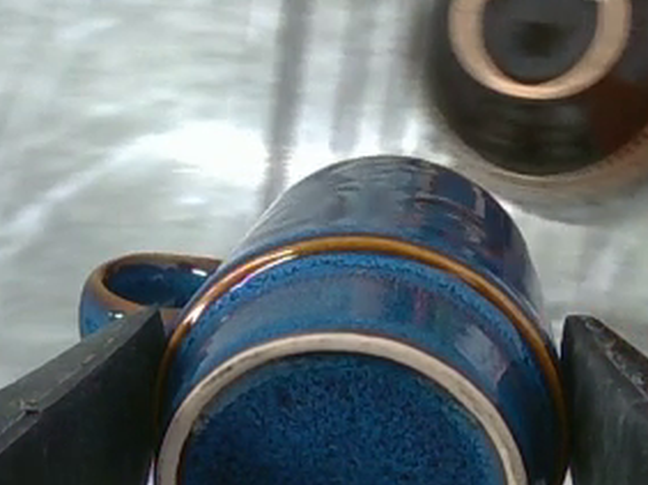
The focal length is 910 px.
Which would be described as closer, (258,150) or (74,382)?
(74,382)

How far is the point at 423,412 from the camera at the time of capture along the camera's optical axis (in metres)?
0.113

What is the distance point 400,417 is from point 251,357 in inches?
0.79

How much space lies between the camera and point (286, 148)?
0.417m

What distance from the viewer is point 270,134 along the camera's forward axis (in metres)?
0.420

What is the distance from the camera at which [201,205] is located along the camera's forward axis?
16.99 inches

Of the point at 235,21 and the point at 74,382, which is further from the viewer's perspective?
the point at 235,21

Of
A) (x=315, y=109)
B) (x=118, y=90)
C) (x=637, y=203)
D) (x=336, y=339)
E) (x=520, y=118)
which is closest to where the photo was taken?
(x=336, y=339)

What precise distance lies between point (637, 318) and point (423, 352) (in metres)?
0.268

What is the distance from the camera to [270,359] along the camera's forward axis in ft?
0.372

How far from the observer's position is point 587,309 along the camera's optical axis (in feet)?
1.182

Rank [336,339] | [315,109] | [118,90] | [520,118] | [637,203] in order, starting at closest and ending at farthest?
1. [336,339]
2. [520,118]
3. [637,203]
4. [315,109]
5. [118,90]

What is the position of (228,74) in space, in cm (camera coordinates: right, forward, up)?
(-4.5, 43.1, 7.9)

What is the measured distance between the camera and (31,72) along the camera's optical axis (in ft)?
1.559

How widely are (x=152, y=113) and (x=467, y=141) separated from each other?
187 millimetres

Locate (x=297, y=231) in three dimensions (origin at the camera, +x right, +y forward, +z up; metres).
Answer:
(-0.004, 0.136, 0.002)

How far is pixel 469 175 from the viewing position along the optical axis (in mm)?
377

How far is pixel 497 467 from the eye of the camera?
0.113m

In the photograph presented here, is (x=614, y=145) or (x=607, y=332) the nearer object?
(x=607, y=332)

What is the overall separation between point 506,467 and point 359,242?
0.037 meters

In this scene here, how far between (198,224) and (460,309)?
321mm

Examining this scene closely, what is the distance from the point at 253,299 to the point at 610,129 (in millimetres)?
207

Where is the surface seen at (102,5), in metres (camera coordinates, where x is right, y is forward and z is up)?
(-0.111, 0.461, 0.119)
